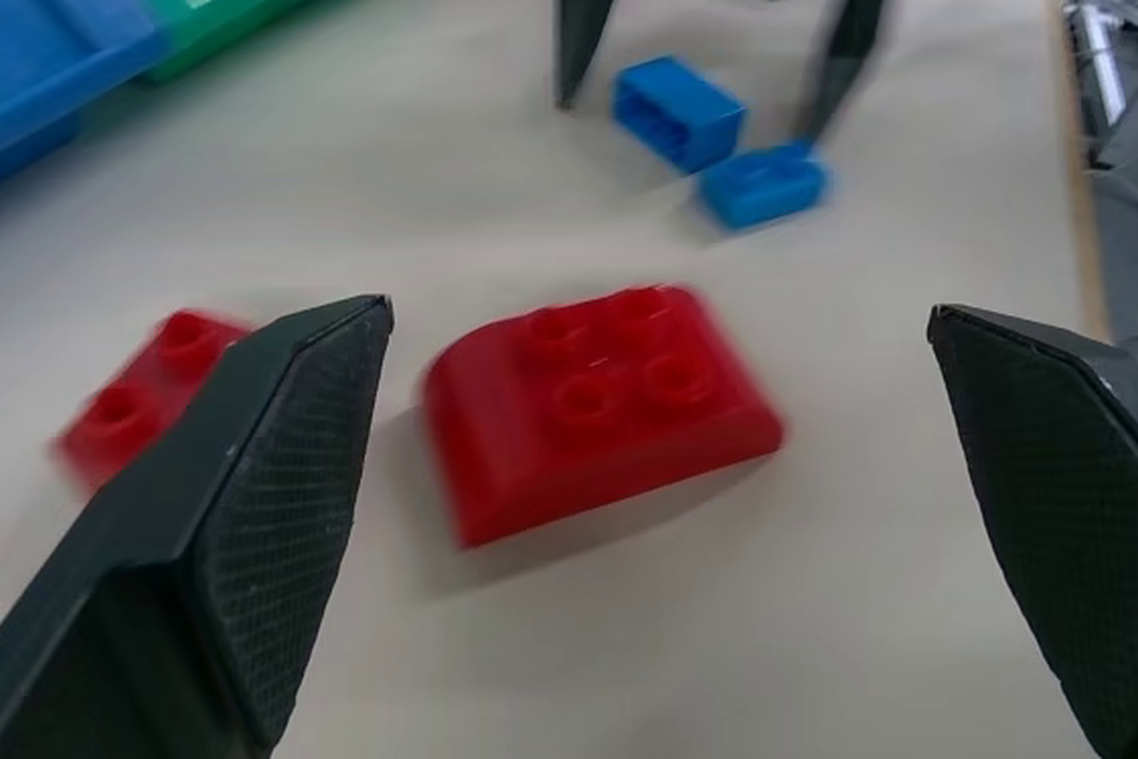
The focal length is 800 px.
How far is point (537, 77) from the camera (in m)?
0.234
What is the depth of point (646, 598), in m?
0.124
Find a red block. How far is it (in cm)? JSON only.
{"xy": [588, 405], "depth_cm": 12.8}
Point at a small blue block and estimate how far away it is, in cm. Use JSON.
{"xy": [685, 118], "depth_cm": 20.5}
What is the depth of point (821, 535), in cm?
13.4
